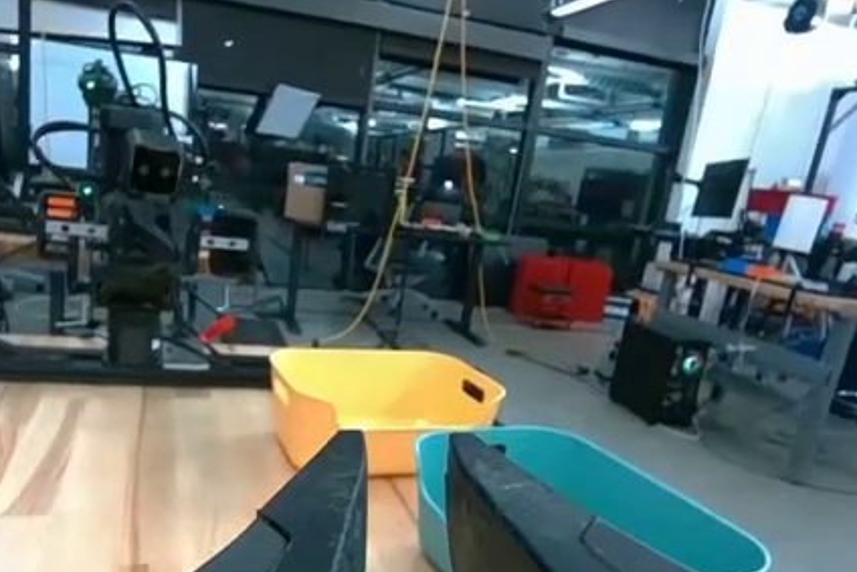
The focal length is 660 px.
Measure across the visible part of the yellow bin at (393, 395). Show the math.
Actual size: about 20.6 cm
Opposite edges: (273, 412), (498, 412)
Apparent size = 498 - 273 = 225 px
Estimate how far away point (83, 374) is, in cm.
71.0
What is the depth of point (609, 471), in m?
0.475
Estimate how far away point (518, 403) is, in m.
3.481
